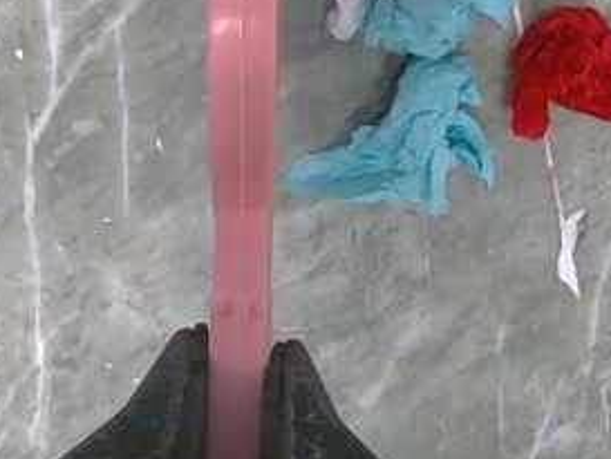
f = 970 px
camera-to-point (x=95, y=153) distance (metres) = 0.30
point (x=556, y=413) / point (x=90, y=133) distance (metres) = 0.20
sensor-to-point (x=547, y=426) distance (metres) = 0.37
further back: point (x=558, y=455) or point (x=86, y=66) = point (x=558, y=455)
